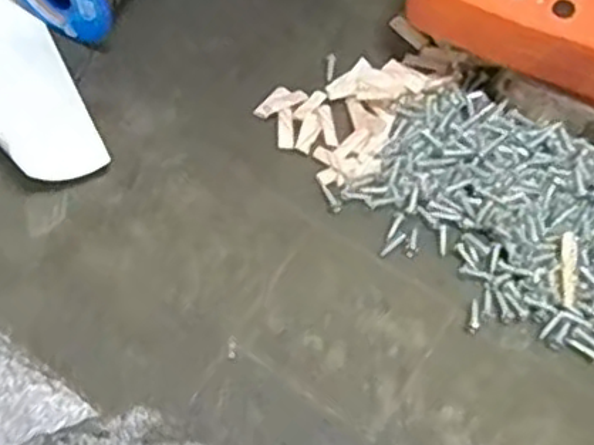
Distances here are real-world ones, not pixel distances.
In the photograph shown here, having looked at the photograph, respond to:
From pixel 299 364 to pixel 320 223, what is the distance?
0.064m

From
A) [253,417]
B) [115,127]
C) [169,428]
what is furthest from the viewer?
[115,127]

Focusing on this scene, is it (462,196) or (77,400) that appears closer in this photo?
(77,400)

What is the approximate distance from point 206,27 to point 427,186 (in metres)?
0.134

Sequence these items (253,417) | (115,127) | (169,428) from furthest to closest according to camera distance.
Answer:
(115,127), (253,417), (169,428)

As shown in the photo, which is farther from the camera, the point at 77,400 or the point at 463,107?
the point at 463,107

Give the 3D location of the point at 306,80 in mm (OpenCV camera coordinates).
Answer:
(4, -69, 393)

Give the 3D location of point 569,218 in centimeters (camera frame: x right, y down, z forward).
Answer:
(11.1, -0.3, 36.6)

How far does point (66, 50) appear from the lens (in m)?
0.387

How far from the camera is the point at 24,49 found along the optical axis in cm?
38.1

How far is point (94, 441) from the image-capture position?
10.63 inches

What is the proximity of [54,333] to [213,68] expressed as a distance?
0.152 metres

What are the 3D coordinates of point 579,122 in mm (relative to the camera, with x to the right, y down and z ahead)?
(120, -44, 379)

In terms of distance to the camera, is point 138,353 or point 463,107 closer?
point 138,353

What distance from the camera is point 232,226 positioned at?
1.184 ft

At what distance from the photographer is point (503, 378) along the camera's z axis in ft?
1.142

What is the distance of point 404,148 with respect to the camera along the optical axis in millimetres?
379

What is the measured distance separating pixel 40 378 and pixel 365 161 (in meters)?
0.173

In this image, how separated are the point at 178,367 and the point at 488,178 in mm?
159

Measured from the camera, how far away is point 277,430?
328 mm

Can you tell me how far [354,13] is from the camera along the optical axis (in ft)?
1.346

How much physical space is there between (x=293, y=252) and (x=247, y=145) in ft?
0.186

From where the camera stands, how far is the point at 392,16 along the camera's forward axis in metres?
0.408
